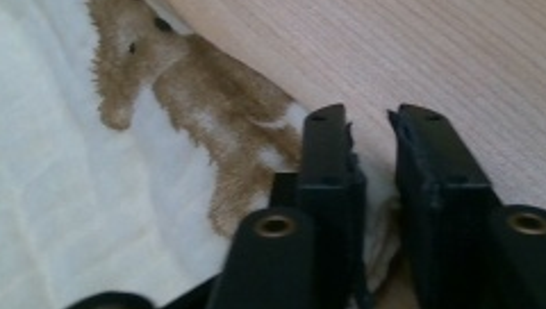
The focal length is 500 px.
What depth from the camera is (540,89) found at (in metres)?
0.114

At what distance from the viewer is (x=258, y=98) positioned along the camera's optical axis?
109 millimetres

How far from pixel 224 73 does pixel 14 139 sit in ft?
0.200

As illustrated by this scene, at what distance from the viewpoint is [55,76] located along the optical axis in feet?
0.462

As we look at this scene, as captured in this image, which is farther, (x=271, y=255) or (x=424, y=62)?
(x=424, y=62)

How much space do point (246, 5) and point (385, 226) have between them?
0.263 ft

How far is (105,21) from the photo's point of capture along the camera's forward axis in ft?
0.437

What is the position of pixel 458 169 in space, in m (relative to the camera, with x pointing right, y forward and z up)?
(0.028, 0.072, -0.002)

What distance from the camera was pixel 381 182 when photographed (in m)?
0.094

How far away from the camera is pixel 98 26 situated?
0.436ft

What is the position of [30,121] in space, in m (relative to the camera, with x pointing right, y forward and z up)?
(-0.063, 0.137, 0.009)

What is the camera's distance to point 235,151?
102 millimetres

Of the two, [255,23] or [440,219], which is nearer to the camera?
[440,219]

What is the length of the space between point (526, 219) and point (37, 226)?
0.108 metres

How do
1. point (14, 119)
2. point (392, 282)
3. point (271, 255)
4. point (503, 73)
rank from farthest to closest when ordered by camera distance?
point (14, 119) > point (503, 73) > point (392, 282) > point (271, 255)

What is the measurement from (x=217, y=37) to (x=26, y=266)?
0.237ft

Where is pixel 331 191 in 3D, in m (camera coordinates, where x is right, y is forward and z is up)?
(0.008, 0.069, -0.005)

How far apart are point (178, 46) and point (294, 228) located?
0.241ft

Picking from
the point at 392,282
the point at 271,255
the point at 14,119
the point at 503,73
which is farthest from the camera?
the point at 14,119

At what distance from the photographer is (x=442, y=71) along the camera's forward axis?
0.121 metres

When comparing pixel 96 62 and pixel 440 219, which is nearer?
pixel 440 219

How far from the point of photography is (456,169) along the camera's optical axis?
72mm

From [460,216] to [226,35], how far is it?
0.090 metres
